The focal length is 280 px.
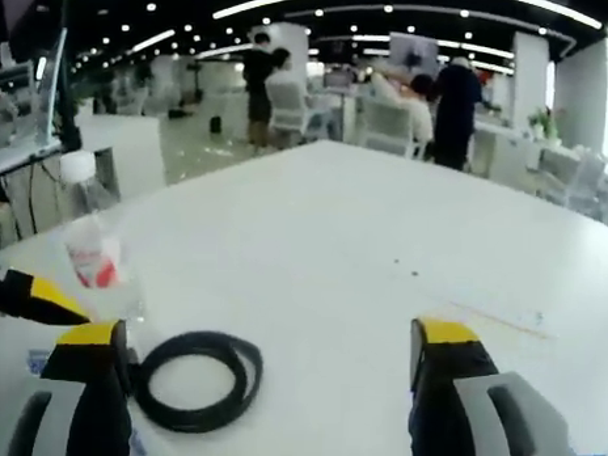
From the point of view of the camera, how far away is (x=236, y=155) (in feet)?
11.26

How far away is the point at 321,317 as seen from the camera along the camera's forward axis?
10.86 inches

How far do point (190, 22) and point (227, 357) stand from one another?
5563 millimetres

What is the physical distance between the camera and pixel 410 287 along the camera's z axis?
31.8cm

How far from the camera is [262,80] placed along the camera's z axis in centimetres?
299.9

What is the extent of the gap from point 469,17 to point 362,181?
5.38m

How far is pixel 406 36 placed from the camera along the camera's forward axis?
2.36 metres

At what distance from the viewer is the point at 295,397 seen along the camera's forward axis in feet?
0.64

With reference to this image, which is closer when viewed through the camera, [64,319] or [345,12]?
[64,319]

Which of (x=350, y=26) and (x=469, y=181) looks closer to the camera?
(x=469, y=181)

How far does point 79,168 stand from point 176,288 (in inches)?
7.07

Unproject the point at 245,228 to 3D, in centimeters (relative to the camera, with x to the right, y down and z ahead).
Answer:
(-9.0, 0.1, 42.4)

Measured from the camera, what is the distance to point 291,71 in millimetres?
2432

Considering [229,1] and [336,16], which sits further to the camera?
[336,16]

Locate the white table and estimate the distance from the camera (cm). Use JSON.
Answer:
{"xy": [363, 235], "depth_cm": 42.4}

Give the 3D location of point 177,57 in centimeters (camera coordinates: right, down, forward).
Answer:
(-220.7, -307.5, 393.7)

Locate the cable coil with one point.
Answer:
[195,378]

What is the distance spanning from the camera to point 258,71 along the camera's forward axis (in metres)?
2.98

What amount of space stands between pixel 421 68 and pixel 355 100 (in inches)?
40.82

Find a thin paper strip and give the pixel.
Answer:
(495, 315)

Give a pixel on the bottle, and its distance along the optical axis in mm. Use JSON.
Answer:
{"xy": [88, 247], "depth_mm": 170}
